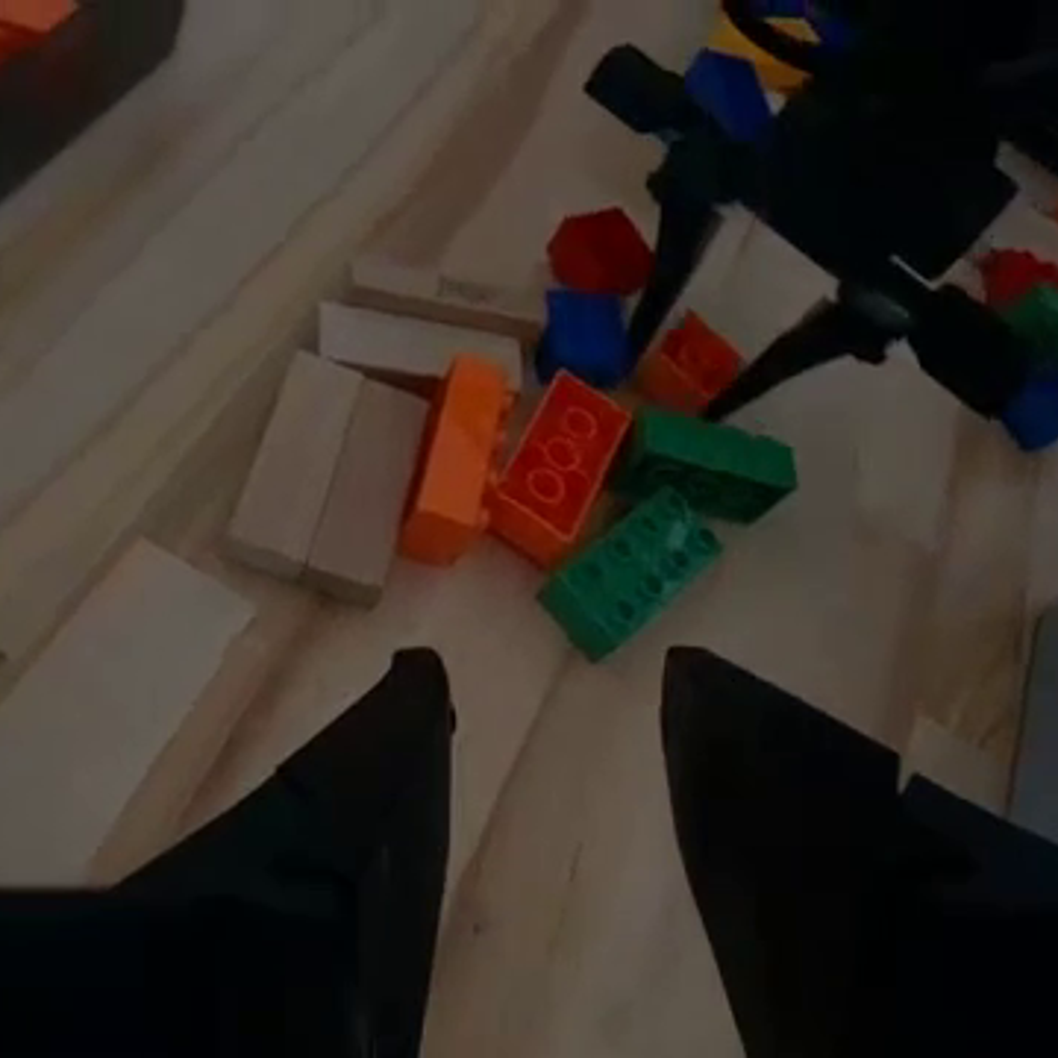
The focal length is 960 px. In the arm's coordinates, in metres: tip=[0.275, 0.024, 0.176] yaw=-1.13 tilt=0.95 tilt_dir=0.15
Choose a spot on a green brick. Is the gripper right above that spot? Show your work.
Green brick: pixel (627, 574)
Going straight down, the gripper lands at: (264, 939)
Gap right in the image ≈ 0.106 m
Gap up in the image ≈ 0.119 m
Image right, in the arm's axes = (cos(yaw), sin(yaw)) = (cos(-1.13), sin(-1.13)) = (0.427, -0.904)
Image up, in the arm's axes = (-sin(yaw), cos(yaw)) = (0.904, 0.427)
Move = gap right × image right + gap up × image up = 0.106 × (0.427, -0.904) + 0.119 × (0.904, 0.427) = (0.153, -0.045) m
Goal = tip + move = (0.275, 0.024) + (0.153, -0.045) = (0.428, -0.021) m
Length of the move = √(0.153² + (-0.045)²) = 0.159 m
Lined up (within 0.02 m)? 0.159 ≥ 0.02, so no
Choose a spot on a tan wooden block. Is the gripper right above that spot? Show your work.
Tan wooden block: pixel (292, 468)
Going straight down, the gripper lands at: (264, 939)
Gap right in the image ≈ -0.011 m (measured parallel to the ground, though from here the point appears right of the landing spot)
Gap up in the image ≈ 0.137 m
Image right, in the arm's axes = (cos(yaw), sin(yaw)) = (cos(-1.13), sin(-1.13)) = (0.427, -0.904)
Image up, in the arm's axes = (-sin(yaw), cos(yaw)) = (0.904, 0.427)
Move = gap right × image right + gap up × image up = -0.011 × (0.427, -0.904) + 0.137 × (0.904, 0.427) = (0.119, 0.068) m
Goal = tip + move = (0.275, 0.024) + (0.119, 0.068) = (0.394, 0.092) m
Length of the move = √(0.119² + 0.068²) = 0.137 m
Lined up (within 0.02 m)? 0.137 ≥ 0.02, so no
